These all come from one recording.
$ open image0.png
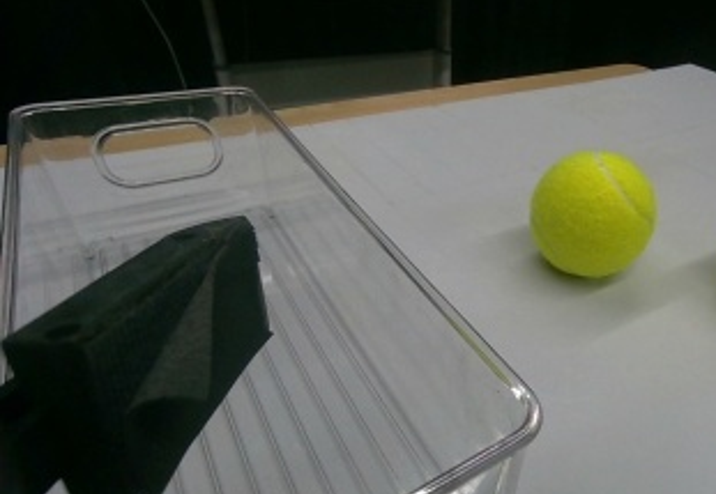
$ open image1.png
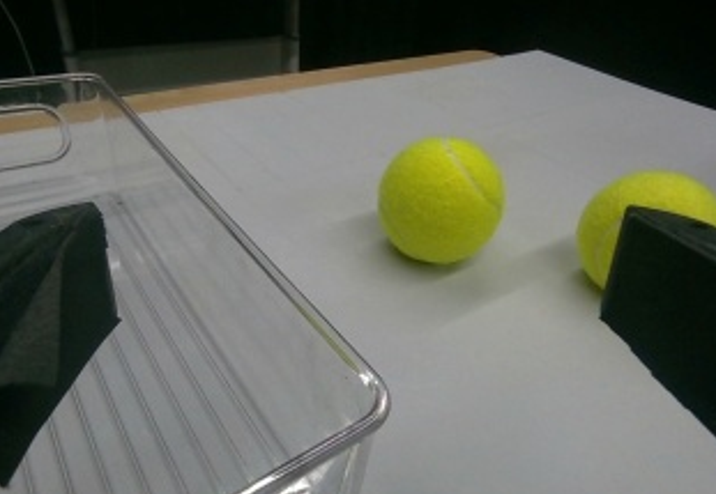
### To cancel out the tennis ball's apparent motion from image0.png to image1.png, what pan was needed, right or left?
left

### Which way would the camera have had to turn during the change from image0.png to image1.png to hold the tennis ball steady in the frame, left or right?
left

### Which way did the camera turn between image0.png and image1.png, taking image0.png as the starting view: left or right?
right

